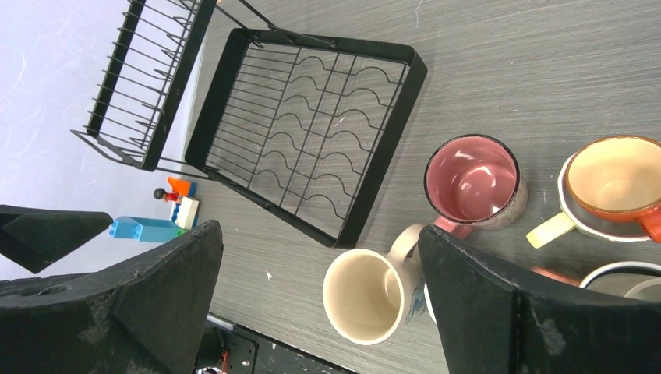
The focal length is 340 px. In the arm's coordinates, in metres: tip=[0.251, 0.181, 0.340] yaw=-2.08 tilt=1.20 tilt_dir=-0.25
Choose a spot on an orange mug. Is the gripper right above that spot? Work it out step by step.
Orange mug: pixel (613, 169)
Going straight down, the gripper lands at: (473, 259)
Gap right in the image ~ 0.137 m
Gap up in the image ~ 0.065 m
Image right, in the arm's axes = (cos(yaw), sin(yaw)) = (cos(-2.08), sin(-2.08)) = (-0.487, -0.873)
Image up, in the arm's axes = (-sin(yaw), cos(yaw)) = (0.873, -0.487)
Move = gap right * image right + gap up * image up = 0.137 * (-0.487, -0.873) + 0.065 * (0.873, -0.487) = (-0.010, -0.151) m
Goal = tip + move = (0.251, 0.181) + (-0.010, -0.151) = (0.241, 0.030) m
Length of the move = sqrt((-0.010)**2 + (-0.151)**2) = 0.151 m
Lined up (within 0.02 m)? 0.151 >= 0.02, so no
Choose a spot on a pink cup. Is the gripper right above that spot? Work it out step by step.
Pink cup: pixel (475, 191)
Going straight down, the gripper lands at: (473, 259)
Gap right in the image ~ 0.014 m
Gap up in the image ~ 0.082 m
Image right, in the arm's axes = (cos(yaw), sin(yaw)) = (cos(-2.08), sin(-2.08)) = (-0.487, -0.873)
Image up, in the arm's axes = (-sin(yaw), cos(yaw)) = (0.873, -0.487)
Move = gap right * image right + gap up * image up = 0.014 * (-0.487, -0.873) + 0.082 * (0.873, -0.487) = (0.065, -0.052) m
Goal = tip + move = (0.251, 0.181) + (0.065, -0.052) = (0.316, 0.129) m
Length of the move = sqrt(0.065**2 + (-0.052)**2) = 0.083 m
Lined up (within 0.02 m)? 0.083 >= 0.02, so no
